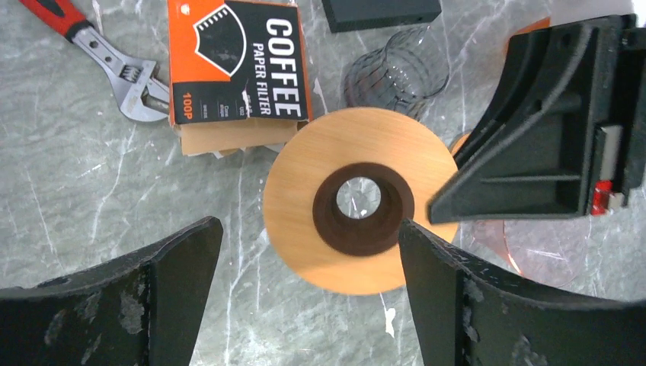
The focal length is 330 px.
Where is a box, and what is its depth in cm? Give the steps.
Location: (241, 104)
Opposite edges: (170, 78), (306, 76)
Size in the image = sqrt((306 - 170)^2 + (78 - 76)^2) = 136 px
True size: about 13.5 cm
Depth = focal length * true size / size in the image = 330 * 13.5 / 136 = 32.8 cm
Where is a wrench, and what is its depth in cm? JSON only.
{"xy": [140, 91], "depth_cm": 34.0}
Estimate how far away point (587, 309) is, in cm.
4.4
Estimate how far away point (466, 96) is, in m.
0.468
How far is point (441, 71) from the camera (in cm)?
34.7
